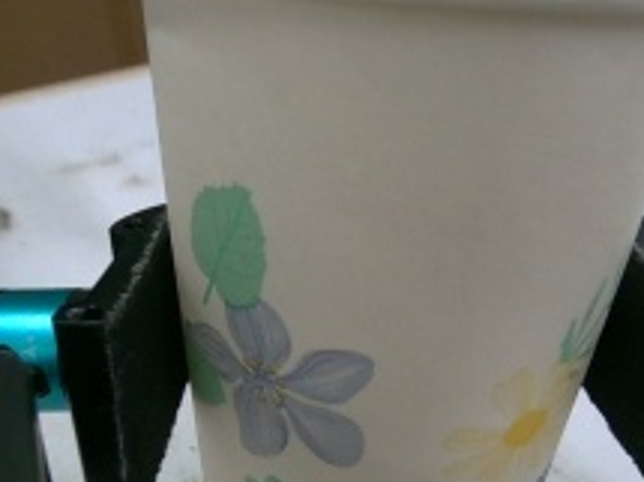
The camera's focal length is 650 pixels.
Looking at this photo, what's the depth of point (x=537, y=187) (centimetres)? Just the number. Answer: 6.3
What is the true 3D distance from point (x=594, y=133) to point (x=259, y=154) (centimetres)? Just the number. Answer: 3.3
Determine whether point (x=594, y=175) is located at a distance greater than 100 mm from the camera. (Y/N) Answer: N
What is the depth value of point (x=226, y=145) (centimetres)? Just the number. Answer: 6.9
